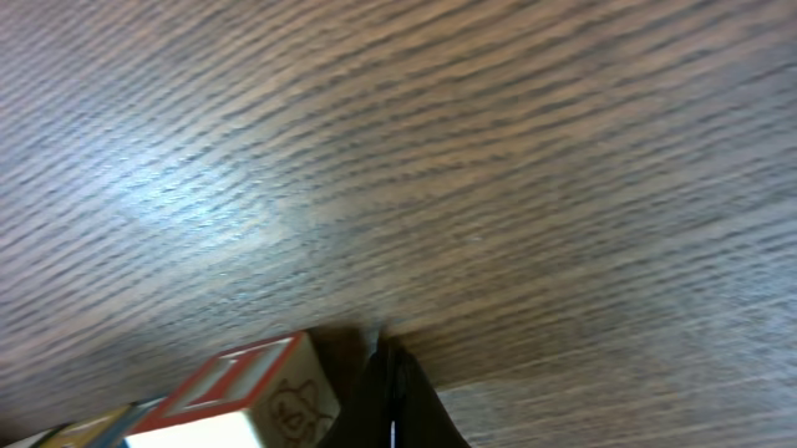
### how much to nudge the hand left or right for the wooden cube located at (255, 402)
Answer in inches. A rough figure will do. Just the number. Use signs: + is left.
1

